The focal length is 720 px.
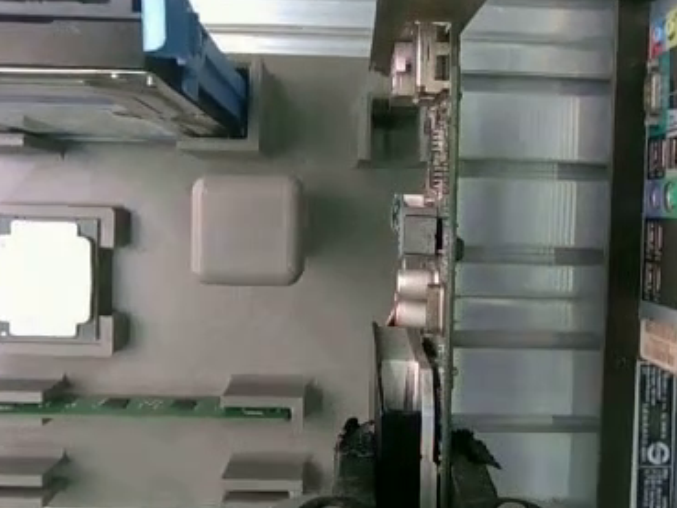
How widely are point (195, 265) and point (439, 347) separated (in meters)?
0.076

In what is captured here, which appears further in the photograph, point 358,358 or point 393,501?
point 358,358

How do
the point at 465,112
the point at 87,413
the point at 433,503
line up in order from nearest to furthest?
the point at 433,503
the point at 87,413
the point at 465,112

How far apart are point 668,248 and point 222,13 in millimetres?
222

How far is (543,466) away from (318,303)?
0.132m

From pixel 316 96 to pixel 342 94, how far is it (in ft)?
0.038

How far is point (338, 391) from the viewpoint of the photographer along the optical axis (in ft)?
1.101

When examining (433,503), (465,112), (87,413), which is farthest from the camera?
(465,112)

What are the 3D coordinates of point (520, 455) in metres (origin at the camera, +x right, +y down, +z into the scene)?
(0.086, 0.095, 0.339)

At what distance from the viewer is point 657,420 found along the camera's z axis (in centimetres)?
32.0

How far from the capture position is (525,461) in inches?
13.34

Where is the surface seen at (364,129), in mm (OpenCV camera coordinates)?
(11, -50, 288)

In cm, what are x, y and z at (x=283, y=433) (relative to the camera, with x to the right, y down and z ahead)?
(-2.5, 8.2, 33.4)

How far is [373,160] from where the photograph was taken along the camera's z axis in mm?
298

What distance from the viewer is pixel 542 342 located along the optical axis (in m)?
0.337

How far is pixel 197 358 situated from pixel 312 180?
0.097m

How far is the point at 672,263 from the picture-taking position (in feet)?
0.942

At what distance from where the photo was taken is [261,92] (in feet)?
0.951

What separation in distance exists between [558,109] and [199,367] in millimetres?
204

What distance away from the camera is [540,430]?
0.338m

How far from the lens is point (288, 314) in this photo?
0.333 metres

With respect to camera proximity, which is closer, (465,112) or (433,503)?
(433,503)

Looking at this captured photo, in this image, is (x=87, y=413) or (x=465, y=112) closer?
(x=87, y=413)
